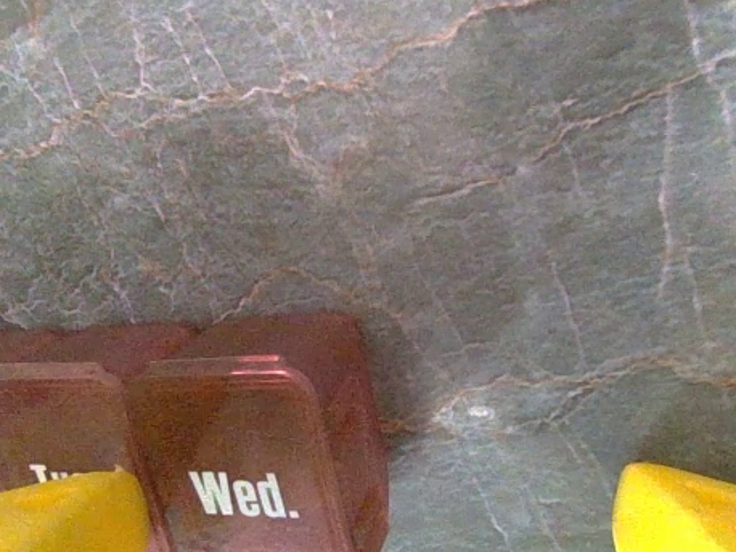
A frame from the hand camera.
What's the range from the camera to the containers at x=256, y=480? About 8.8 cm.
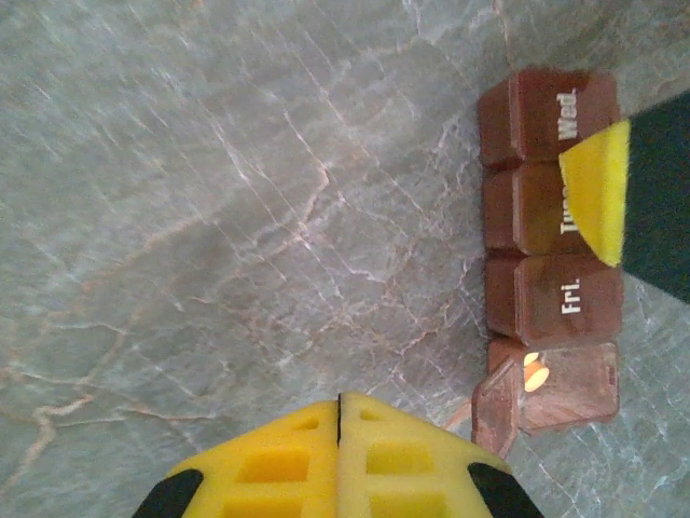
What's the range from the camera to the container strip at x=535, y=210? About 12.9 cm.
